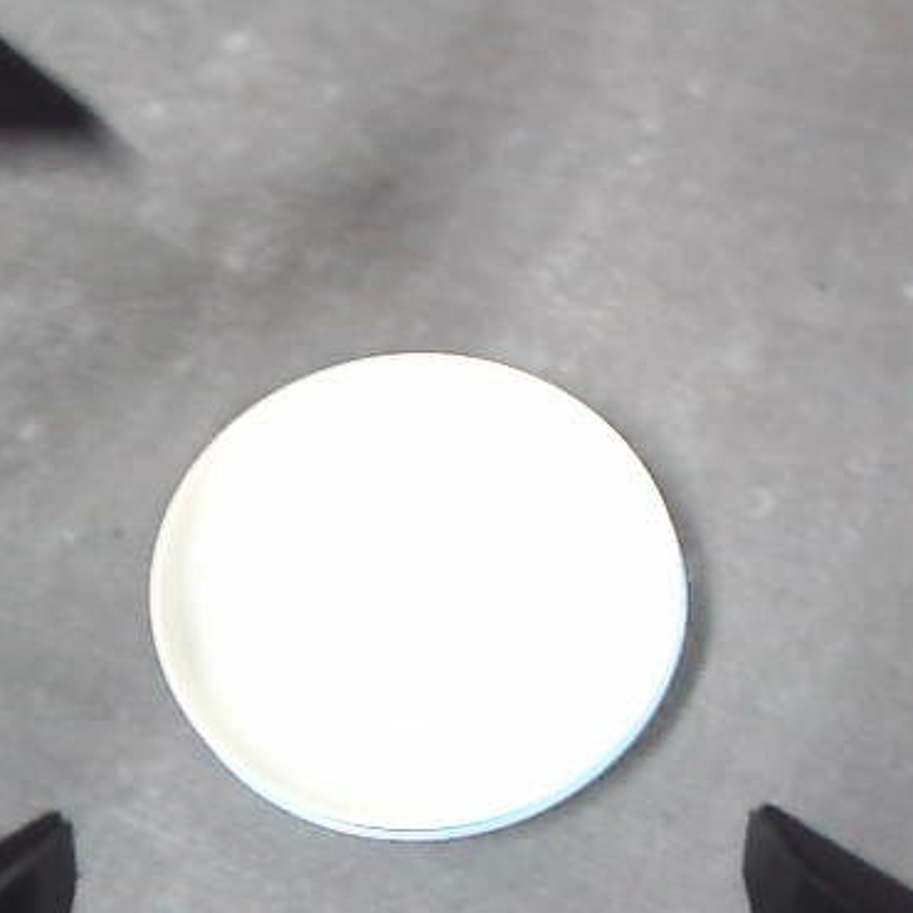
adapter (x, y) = can't see any adapter
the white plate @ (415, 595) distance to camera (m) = 0.45
